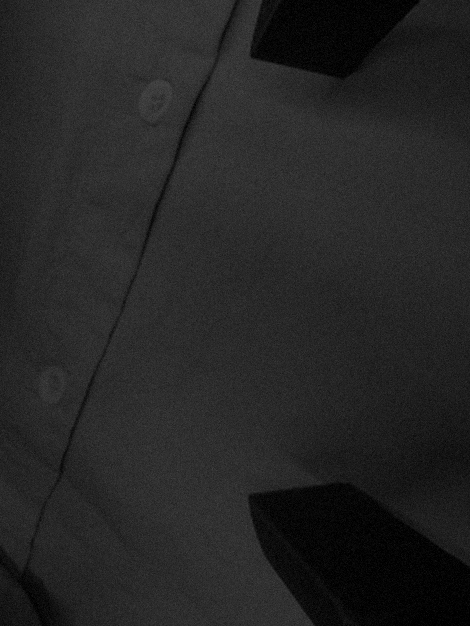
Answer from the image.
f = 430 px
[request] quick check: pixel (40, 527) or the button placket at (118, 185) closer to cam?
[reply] the button placket at (118, 185)
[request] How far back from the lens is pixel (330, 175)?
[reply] 100 mm
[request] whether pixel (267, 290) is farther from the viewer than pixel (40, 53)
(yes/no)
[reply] no
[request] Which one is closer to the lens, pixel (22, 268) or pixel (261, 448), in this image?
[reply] pixel (261, 448)
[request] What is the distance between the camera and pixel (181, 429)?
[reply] 127 mm
